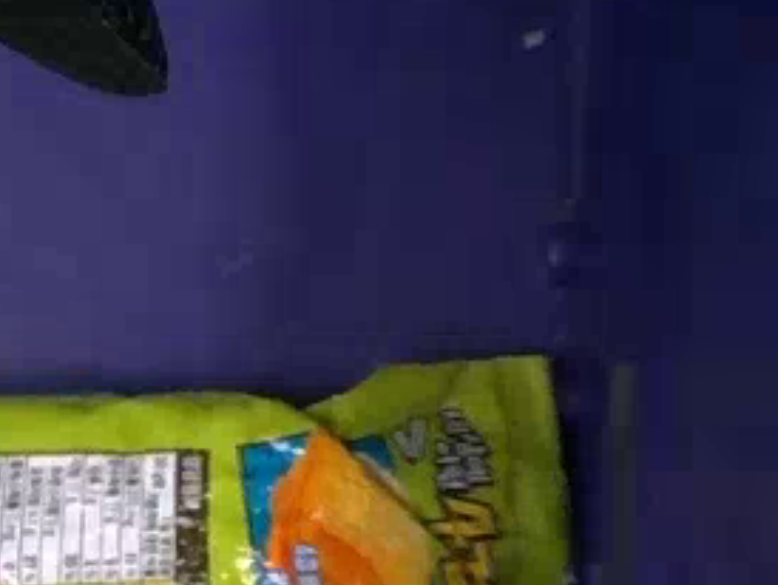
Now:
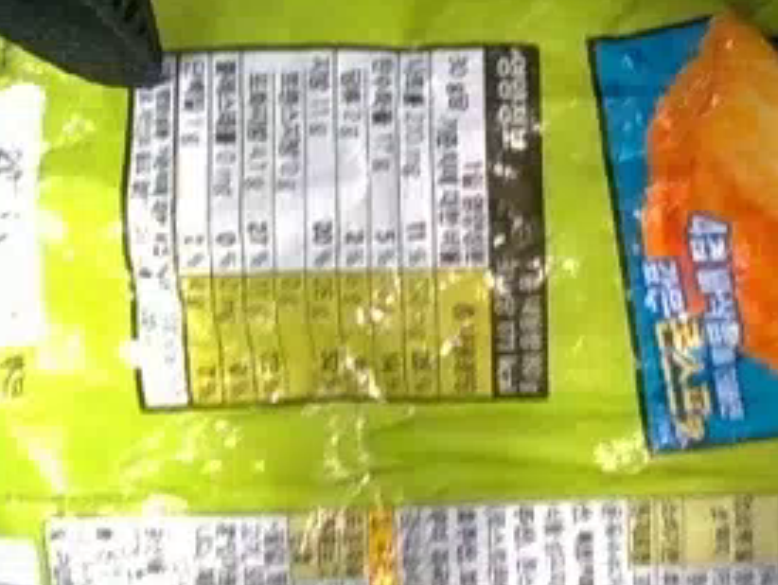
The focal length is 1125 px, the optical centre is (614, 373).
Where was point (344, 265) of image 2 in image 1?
[84, 579]
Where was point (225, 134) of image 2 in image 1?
[13, 503]
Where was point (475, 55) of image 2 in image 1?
[171, 456]
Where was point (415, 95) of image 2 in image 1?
[133, 479]
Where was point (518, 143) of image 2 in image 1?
[194, 505]
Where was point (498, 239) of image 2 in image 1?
[180, 561]
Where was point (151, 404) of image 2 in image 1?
out of view
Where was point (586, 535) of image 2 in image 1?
out of view
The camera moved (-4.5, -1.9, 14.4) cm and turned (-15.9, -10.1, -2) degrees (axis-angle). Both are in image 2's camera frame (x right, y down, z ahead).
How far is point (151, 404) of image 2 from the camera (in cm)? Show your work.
Match in image 1: out of view, so can't triangulate
Depth: about 17.8 cm
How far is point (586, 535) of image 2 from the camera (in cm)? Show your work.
Match in image 1: out of view, so can't triangulate
Depth: about 18.4 cm
